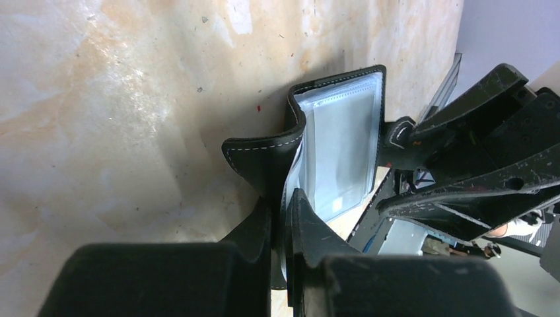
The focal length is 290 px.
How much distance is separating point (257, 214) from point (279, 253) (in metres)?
0.029

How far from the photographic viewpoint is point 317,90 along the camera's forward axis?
15.5 centimetres

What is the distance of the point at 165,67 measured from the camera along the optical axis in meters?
0.100

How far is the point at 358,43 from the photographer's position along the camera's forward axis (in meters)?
0.215

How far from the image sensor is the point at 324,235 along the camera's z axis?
92 millimetres

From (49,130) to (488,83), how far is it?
249 millimetres

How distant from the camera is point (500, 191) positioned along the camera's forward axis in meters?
0.173

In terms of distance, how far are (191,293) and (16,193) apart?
0.076 m

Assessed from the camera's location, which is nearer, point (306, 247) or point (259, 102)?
point (306, 247)

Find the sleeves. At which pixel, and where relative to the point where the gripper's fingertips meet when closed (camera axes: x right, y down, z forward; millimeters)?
(339,141), offset (35, -30, 31)

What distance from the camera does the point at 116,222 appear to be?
100 mm

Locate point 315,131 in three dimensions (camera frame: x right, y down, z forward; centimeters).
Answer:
(1.8, -1.6, 16.3)

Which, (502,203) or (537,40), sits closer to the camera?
(502,203)

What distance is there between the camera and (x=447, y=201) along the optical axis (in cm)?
19.8

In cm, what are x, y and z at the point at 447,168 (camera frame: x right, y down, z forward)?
(13.5, 0.8, 23.5)

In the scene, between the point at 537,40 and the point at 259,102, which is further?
the point at 537,40

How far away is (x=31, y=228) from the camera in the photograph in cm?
8.0
